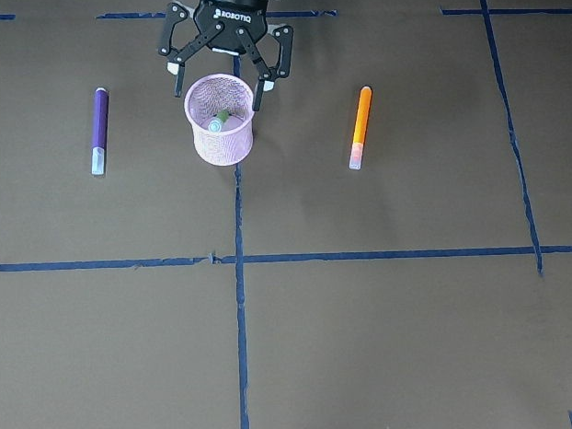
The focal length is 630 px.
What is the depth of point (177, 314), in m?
0.804
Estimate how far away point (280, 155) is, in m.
0.894
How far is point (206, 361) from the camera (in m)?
0.780
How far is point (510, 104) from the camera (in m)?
0.958
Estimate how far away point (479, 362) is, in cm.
79.5
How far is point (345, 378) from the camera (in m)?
0.779
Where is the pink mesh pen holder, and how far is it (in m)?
(221, 107), 0.906 m
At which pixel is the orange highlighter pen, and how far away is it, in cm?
(364, 109), 92.6 cm
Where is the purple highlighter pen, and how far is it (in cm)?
(100, 119), 90.4 cm
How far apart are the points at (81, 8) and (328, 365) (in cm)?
65.5
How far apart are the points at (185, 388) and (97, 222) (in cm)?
24.9
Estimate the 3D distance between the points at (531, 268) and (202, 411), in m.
0.464
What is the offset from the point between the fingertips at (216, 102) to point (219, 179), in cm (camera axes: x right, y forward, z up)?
-1.1, 13.7, -9.0
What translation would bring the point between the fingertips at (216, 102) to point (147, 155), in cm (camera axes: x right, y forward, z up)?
-11.2, 14.4, -5.5
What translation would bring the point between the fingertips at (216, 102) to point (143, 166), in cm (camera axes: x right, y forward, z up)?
-11.6, 14.1, -7.0
